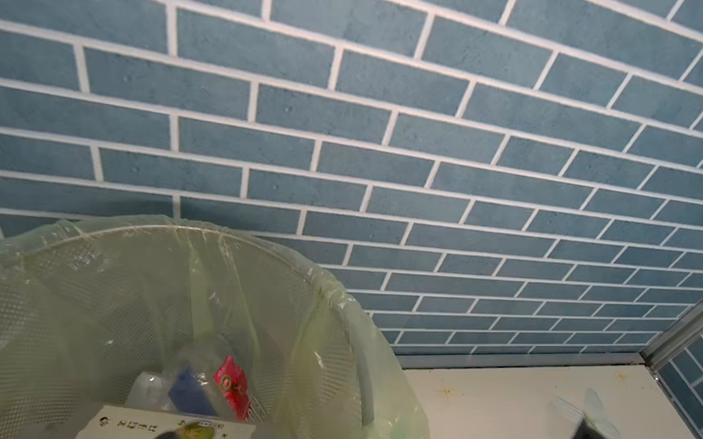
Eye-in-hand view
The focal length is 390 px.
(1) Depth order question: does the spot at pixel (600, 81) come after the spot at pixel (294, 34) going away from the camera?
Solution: yes
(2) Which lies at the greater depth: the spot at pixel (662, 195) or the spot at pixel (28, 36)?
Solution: spot at pixel (662, 195)
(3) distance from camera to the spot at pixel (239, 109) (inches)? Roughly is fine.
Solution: 14
